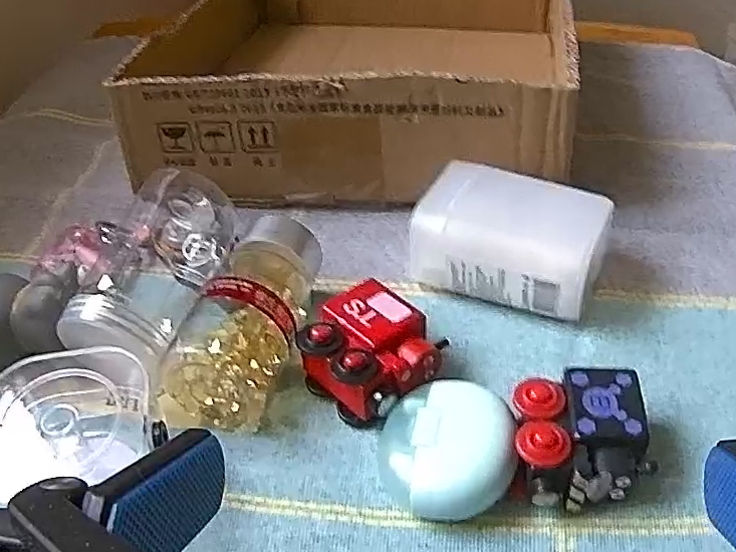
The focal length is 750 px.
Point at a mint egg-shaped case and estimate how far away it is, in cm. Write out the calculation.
Position in the image: (453, 449)
Edges: (378, 451), (514, 451)
Apparent size = 514 - 378 = 136 px
Real size ≈ 5.0 cm
Distance from the camera = focal length × real size / apparent size = 750 × 5.0 / 136 = 27.6 cm
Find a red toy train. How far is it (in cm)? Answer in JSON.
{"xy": [373, 343], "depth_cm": 29.6}
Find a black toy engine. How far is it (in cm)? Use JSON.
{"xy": [593, 429], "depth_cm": 26.4}
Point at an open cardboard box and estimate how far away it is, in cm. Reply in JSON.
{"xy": [352, 112], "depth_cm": 37.2}
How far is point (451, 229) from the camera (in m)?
0.339
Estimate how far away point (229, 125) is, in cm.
37.9
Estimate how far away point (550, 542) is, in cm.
25.8
